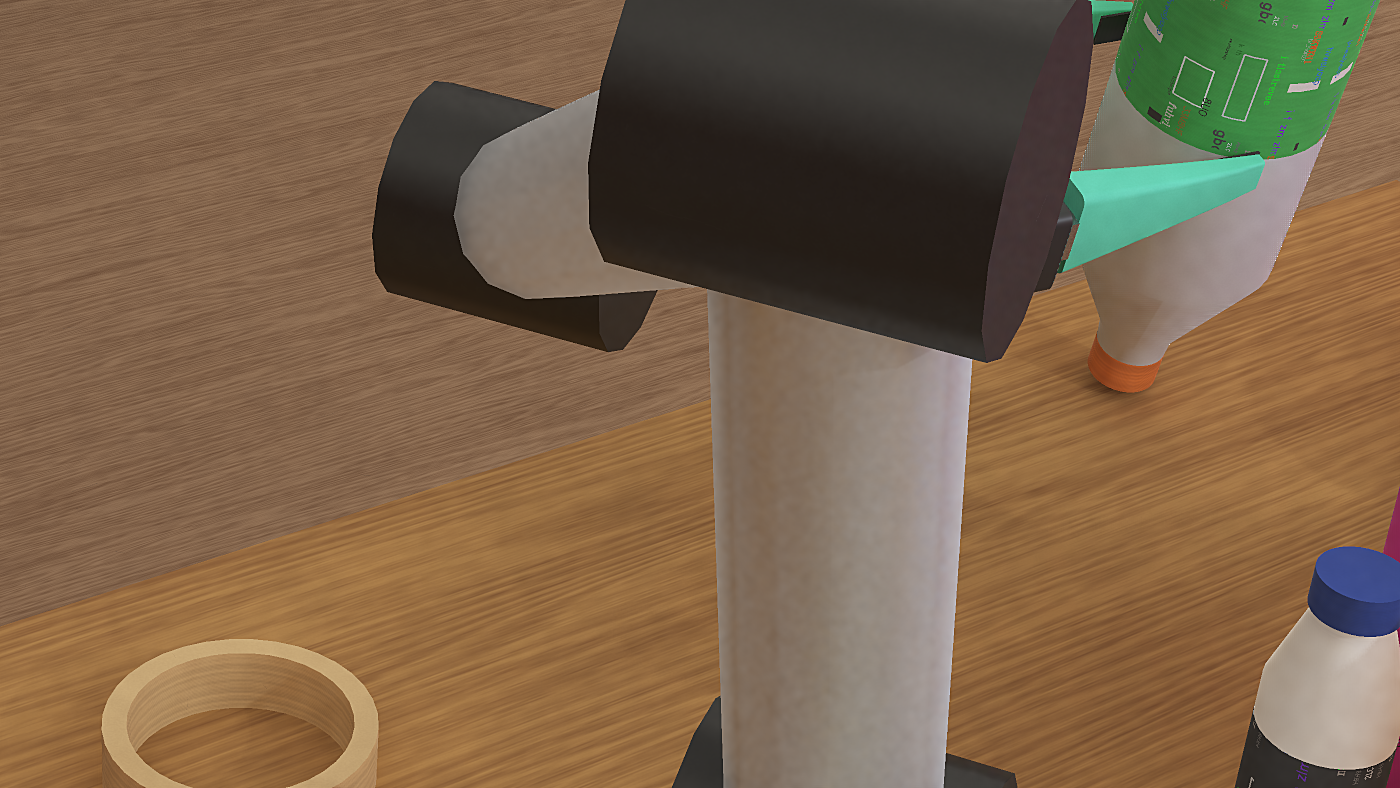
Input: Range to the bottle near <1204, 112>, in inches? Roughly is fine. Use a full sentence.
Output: The camera sees the bottle near <1204, 112> at a depth of 46 inches.
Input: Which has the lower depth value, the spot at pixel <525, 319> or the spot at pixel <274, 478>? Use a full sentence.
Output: Looking at the spot at pixel <525, 319> and the spot at pixel <274, 478>, what sits nearer the lens is the spot at pixel <525, 319>.
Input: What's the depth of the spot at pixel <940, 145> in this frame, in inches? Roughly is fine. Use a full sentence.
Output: The camera depth at the spot at pixel <940, 145> is 23 inches.
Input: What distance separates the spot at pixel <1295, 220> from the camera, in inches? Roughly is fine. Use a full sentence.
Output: In camera coordinates, the spot at pixel <1295, 220> has a depth of 57 inches.
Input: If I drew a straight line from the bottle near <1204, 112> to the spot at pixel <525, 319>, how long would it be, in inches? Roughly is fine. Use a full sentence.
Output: The bottle near <1204, 112> and the spot at pixel <525, 319> sit about 11 inches from each other.
